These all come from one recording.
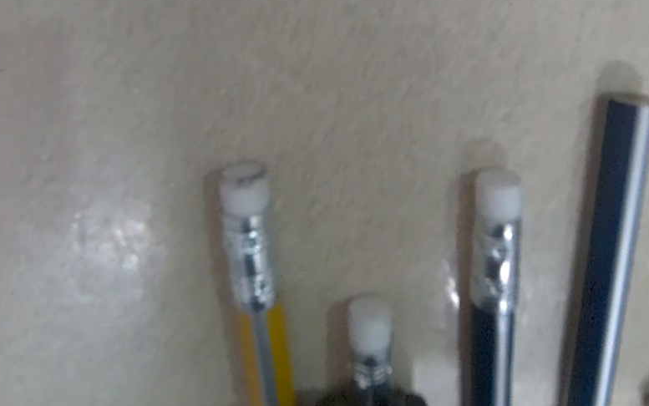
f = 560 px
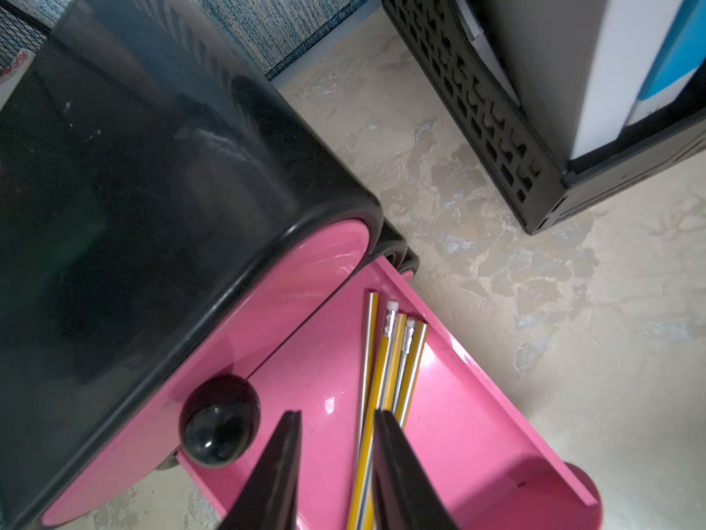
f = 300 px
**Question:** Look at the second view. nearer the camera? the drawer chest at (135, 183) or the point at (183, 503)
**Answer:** drawer chest at (135, 183)

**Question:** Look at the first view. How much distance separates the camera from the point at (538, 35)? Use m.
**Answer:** 0.071

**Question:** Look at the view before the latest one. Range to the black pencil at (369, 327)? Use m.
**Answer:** 0.086

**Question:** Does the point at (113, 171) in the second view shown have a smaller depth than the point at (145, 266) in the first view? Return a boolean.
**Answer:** False

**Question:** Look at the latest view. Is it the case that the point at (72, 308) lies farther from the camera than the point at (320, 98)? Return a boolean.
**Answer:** False

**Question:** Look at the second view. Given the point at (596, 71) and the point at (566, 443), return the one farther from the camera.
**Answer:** point at (566, 443)

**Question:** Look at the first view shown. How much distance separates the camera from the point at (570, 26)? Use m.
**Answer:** 0.070

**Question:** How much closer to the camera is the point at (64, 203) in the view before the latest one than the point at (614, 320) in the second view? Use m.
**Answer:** 0.121

